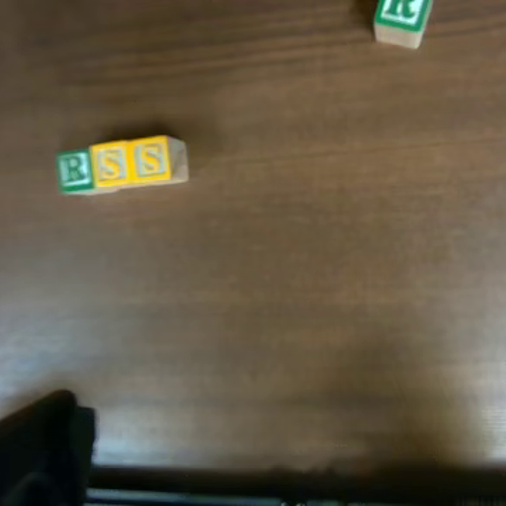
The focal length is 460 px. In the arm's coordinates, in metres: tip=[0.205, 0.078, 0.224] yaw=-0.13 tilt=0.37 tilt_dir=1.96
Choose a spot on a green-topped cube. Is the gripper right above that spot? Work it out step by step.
Green-topped cube: pixel (397, 23)
Where the gripper would land: (361, 263)
Offset right in the picture ≈ 0.020 m
Offset up in the picture ≈ 0.155 m
Picture right, in the arm's axes = (cos(yaw), sin(yaw)) = (cos(-0.13), sin(-0.13)) = (0.992, -0.130)
Picture up, in the arm's axes = (-sin(yaw), cos(yaw)) = (0.130, 0.992)
Move = offset right · picture right + offset up · picture up = 0.020 · (0.992, -0.130) + 0.155 · (0.130, 0.992) = (0.040, 0.151) m
Target = tip + move = (0.205, 0.078) + (0.040, 0.151) = (0.245, 0.229) m
Length of the move = √(0.040² + 0.151²) = 0.156 m
Lined up (within 0.02 m)? 0.156 ≥ 0.02, so no
